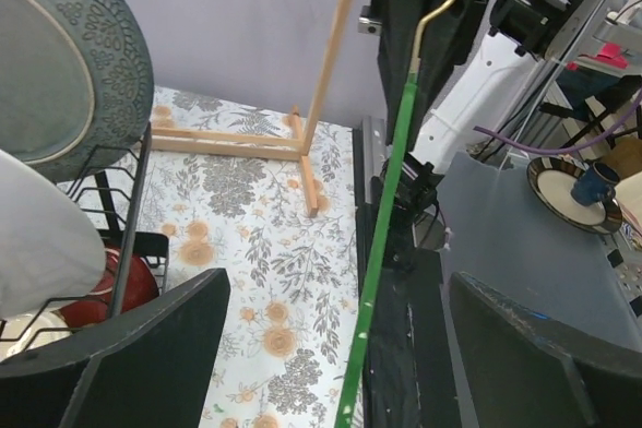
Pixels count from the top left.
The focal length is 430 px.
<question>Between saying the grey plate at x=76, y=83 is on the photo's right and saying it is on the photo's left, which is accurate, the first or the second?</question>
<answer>The second.</answer>
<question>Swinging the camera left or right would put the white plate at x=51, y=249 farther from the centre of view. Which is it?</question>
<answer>Right.</answer>
